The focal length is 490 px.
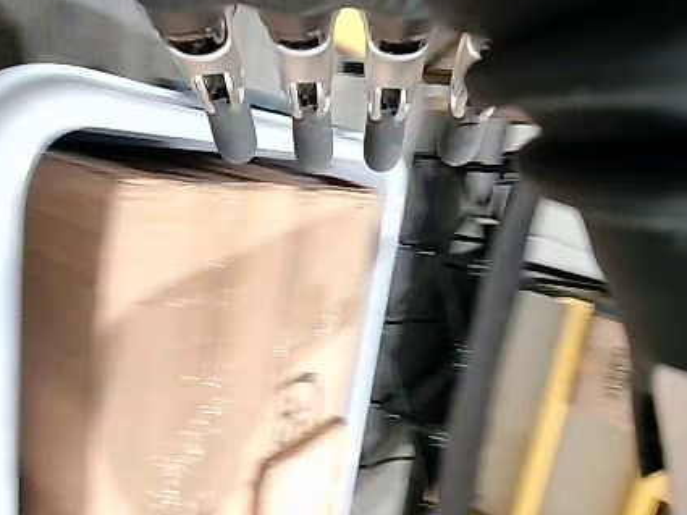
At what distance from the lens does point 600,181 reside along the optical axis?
0.181ft

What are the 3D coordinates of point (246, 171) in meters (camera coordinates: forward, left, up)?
(0.341, 0.068, 0.061)

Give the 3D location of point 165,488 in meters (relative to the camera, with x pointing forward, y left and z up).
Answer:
(0.319, 0.115, -0.149)

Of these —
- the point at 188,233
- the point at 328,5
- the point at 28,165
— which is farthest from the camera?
the point at 188,233

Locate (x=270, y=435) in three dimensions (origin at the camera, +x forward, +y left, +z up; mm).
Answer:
(410, 60, -147)

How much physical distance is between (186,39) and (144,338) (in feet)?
0.659

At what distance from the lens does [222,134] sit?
15.5cm

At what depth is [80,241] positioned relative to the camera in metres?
0.245

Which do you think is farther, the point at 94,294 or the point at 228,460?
the point at 228,460

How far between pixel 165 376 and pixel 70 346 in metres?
0.056

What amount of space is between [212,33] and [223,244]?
206 mm

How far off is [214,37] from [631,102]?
93 millimetres

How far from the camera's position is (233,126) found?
0.502ft

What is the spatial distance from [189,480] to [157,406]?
0.078 meters

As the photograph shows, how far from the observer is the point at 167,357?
290mm

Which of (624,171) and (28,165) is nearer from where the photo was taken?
(624,171)

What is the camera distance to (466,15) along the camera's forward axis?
6.1cm

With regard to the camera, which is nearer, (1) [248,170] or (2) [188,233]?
(2) [188,233]

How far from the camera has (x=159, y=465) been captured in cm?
30.9

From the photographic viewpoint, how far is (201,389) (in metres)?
0.323

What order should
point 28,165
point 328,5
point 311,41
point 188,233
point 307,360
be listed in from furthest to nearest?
point 307,360
point 188,233
point 28,165
point 311,41
point 328,5

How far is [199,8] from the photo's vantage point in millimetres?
92

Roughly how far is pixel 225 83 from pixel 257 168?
0.227 metres
